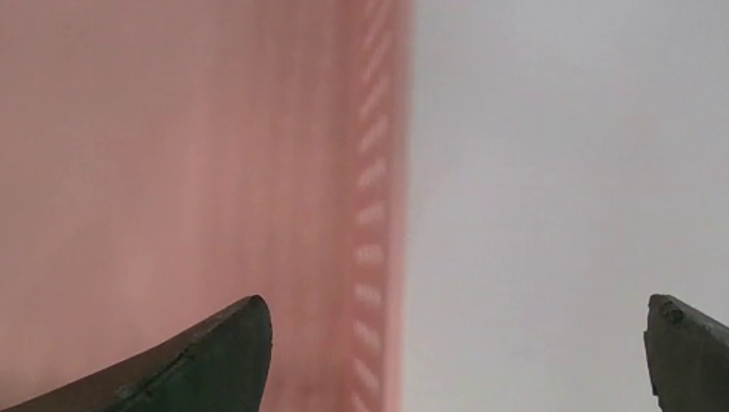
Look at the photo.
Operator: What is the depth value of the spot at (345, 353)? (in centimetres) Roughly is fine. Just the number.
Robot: 28
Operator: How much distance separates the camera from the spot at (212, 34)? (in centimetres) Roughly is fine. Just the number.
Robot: 29
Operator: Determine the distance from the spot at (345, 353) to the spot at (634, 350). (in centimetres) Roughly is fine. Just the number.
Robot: 14
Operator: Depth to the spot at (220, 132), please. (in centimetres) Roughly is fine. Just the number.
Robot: 29
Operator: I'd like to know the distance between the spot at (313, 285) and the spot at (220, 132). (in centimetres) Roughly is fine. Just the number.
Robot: 8
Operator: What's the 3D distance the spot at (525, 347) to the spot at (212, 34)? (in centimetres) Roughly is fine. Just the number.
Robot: 20
